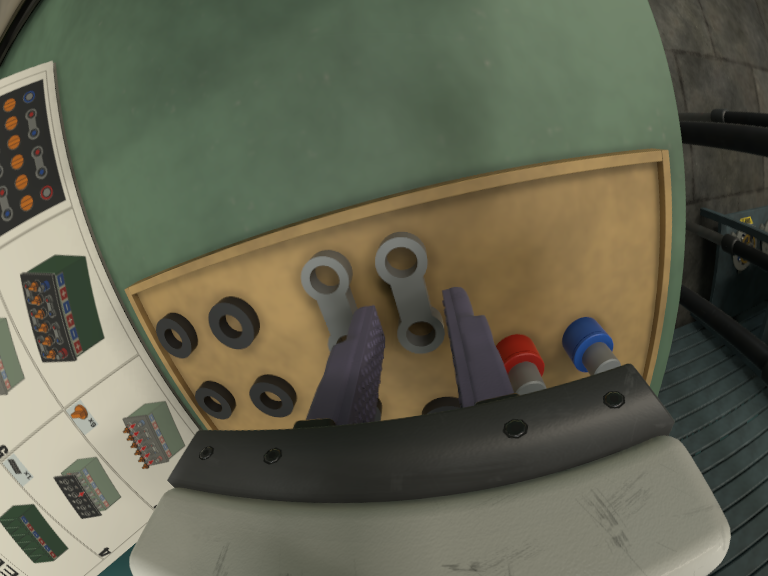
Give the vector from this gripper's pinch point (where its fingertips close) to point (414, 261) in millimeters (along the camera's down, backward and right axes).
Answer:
(-26, -13, 2)

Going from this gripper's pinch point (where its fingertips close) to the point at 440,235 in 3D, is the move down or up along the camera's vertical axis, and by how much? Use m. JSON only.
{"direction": "up", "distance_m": 0.039}

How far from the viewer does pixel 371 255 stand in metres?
0.17

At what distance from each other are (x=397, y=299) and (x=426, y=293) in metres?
0.01

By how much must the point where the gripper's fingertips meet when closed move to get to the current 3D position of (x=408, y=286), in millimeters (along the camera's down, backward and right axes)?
(-14, -7, -1)

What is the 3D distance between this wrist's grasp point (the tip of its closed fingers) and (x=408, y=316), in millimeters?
14

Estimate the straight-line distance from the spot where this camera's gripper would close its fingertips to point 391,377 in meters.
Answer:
0.06

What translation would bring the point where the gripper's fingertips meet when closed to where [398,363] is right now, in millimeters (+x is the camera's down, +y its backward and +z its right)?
(32, -40, -5)

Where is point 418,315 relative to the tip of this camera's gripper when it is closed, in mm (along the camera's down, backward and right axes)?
(1, -13, 4)

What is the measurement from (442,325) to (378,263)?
4.7cm

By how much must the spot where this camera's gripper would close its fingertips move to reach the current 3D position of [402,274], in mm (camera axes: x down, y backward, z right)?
(-20, -10, -4)

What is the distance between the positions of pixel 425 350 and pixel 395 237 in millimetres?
64

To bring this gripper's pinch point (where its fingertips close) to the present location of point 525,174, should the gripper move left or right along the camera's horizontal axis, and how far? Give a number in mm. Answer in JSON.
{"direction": "right", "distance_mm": 53}

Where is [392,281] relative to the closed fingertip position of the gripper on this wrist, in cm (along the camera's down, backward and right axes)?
(-1.6, -0.7, -0.9)

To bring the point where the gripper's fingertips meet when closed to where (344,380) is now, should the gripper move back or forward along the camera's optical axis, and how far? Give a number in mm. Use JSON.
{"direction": "back", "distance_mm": 50}

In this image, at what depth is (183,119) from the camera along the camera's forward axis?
0.15 m

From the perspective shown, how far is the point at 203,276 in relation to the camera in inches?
7.07

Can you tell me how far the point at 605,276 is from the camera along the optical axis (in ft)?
0.52

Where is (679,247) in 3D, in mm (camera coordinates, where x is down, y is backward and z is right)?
(-27, -153, 198)

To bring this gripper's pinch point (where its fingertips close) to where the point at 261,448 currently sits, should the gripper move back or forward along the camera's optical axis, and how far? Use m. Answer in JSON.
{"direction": "back", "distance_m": 0.087}
